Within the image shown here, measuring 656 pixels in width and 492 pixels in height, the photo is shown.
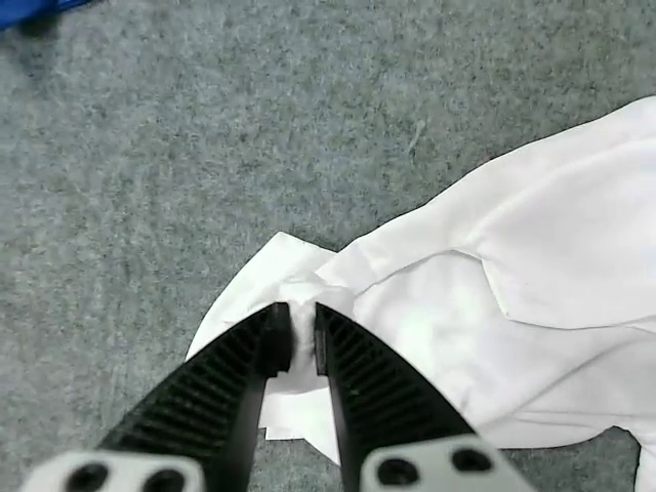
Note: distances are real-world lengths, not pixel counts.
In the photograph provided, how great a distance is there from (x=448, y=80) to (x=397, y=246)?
0.268 feet

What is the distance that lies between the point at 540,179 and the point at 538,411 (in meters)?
0.100

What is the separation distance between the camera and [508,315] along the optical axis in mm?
204

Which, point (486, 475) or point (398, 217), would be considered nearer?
point (486, 475)

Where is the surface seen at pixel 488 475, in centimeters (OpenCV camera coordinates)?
(2.7, 3.6, 7.2)

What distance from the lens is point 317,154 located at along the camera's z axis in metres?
0.216

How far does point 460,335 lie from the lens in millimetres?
207

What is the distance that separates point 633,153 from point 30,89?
0.883 ft

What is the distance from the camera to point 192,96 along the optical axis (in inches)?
8.52

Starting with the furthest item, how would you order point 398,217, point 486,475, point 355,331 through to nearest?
point 398,217 → point 355,331 → point 486,475

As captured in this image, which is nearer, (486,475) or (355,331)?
(486,475)

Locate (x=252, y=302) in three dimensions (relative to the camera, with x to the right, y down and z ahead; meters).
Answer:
(-0.028, 0.028, 0.208)

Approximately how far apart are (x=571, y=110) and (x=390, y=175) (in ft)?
0.288

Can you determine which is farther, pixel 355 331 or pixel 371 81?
pixel 371 81

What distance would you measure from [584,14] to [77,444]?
31.0cm

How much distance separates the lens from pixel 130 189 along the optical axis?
21.7 cm

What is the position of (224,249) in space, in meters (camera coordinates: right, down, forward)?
(-0.042, 0.004, 0.217)

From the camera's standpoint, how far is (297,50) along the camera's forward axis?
0.217 meters

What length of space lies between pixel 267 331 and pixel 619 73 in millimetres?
207

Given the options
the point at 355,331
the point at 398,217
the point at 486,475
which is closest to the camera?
the point at 486,475

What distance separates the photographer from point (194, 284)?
0.218 metres

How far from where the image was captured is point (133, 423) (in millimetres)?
84

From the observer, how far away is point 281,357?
12.2 centimetres
